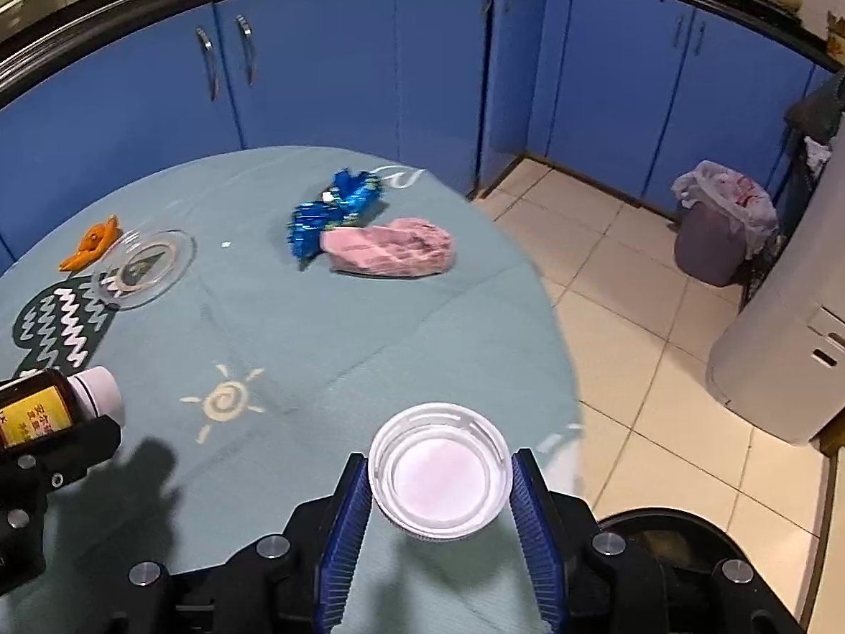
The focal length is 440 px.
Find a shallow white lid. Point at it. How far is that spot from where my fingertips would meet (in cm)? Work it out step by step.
Where the fingertips would meet: pixel (441, 471), depth ≈ 12.9 cm
Shallow white lid: pixel (439, 471), depth ≈ 12.4 cm
Ahead = object depth - fingertip depth = 12.4 - 12.9 = -0.5 cm
Right of the fingertips ≈ -0.1 cm
Down from the fingertips ≈ -0.1 cm
Distance = sqrt(ahead^2 + right^2 + down^2) = sqrt((-0.5)^2 + (-0.1)^2 + (-0.1)^2) = 0.5 cm
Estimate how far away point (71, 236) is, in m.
0.322
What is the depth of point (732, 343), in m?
0.861
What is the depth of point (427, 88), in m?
0.858
